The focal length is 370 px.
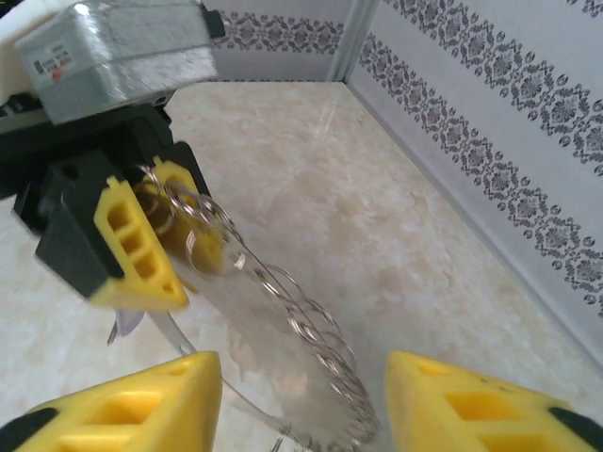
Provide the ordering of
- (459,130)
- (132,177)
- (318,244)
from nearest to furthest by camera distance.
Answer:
1. (132,177)
2. (318,244)
3. (459,130)

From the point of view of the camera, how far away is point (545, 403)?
0.07 m

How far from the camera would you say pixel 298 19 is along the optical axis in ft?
2.43

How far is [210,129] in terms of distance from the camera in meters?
0.60

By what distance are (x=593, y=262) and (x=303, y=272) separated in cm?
40.1

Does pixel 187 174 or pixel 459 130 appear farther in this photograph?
pixel 459 130

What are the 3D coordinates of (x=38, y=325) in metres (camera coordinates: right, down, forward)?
(-0.247, 0.089, 0.344)

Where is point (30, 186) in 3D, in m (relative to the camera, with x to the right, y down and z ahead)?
(-0.106, -0.017, 0.143)

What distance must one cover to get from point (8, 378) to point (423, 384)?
375 mm

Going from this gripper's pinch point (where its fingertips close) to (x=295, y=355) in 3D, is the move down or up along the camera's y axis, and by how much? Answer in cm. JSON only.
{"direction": "down", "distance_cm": 2.1}

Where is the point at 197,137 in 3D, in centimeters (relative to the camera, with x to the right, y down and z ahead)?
(-16.3, -14.6, 57.9)

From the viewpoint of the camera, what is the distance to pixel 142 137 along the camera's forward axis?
159 millimetres

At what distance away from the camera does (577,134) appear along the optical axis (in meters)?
0.50

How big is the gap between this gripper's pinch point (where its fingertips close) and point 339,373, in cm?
7.3

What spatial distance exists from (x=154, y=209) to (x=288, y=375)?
9.8cm

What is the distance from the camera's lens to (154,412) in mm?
64

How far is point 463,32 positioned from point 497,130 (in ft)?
0.58

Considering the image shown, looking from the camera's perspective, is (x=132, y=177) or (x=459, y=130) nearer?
(x=132, y=177)

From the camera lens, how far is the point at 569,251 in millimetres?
528

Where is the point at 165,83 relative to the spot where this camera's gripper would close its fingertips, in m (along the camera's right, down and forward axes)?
(-0.038, -0.076, 0.008)

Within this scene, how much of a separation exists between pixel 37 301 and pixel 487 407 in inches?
16.19

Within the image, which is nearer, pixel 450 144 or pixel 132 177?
pixel 132 177

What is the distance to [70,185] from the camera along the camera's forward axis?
133 millimetres

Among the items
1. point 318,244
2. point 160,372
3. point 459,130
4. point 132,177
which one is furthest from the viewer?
point 459,130

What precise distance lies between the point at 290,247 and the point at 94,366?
9.96 inches

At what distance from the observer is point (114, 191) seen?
0.14 metres

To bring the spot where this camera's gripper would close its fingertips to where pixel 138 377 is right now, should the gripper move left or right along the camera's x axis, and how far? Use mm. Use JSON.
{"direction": "left", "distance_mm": 34}
